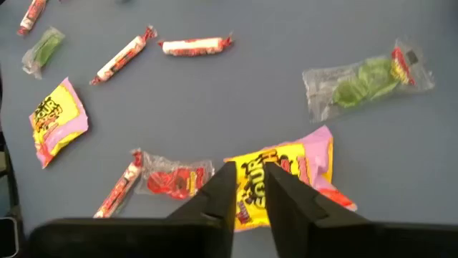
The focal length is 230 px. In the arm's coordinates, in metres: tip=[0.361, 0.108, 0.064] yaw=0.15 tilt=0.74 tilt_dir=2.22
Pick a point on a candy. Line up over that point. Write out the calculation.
Candy: pixel (292, 155)
Spot straight below the gripper: (283, 178)
Offset right in the picture ≈ 0.010 m
Offset up in the picture ≈ 0.014 m
Picture right, in the arm's axes = (cos(yaw), sin(yaw)) = (cos(0.15), sin(0.15)) = (0.989, 0.149)
Picture up, in the arm's axes = (-sin(yaw), cos(yaw)) = (-0.149, 0.989)
Move = offset right × picture right + offset up × picture up = 0.010 × (0.989, 0.149) + 0.014 × (-0.149, 0.989) = (0.008, 0.015) m
New position = tip + move = (0.361, 0.108) + (0.008, 0.015) = (0.369, 0.123) m
Distance to move = √(0.008² + 0.015²) = 0.017 m
Lined up before the move (within 0.02 m)? 0.017 < 0.02, so yes
